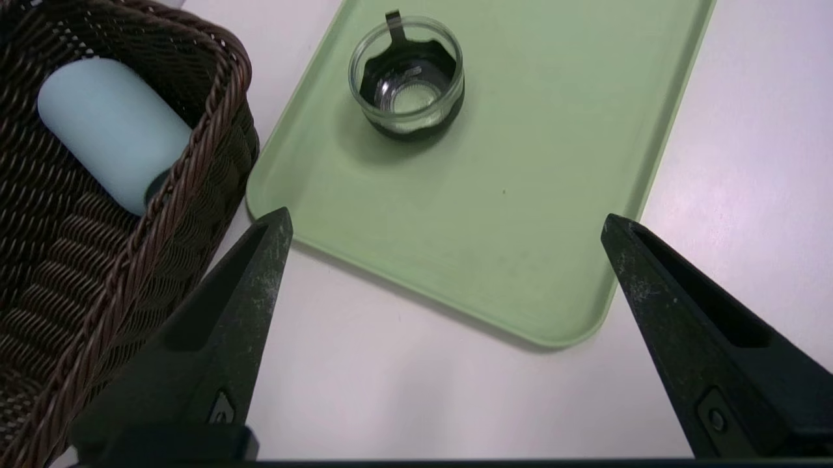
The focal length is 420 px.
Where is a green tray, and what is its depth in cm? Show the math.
Position in the image: (520, 195)
Endpoints: (310, 62), (652, 181)
Size in the image = √((652 − 310)² + (181 − 62)²) = 362 px
Actual size ≈ 27.0 cm
Depth = focal length × actual size ÷ size in the image = 420 × 27.0 ÷ 362 = 31.3 cm
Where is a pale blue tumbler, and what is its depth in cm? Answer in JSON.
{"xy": [110, 133], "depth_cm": 26.6}
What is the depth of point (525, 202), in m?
0.29
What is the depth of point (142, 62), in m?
0.30
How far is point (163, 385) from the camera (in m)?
0.07
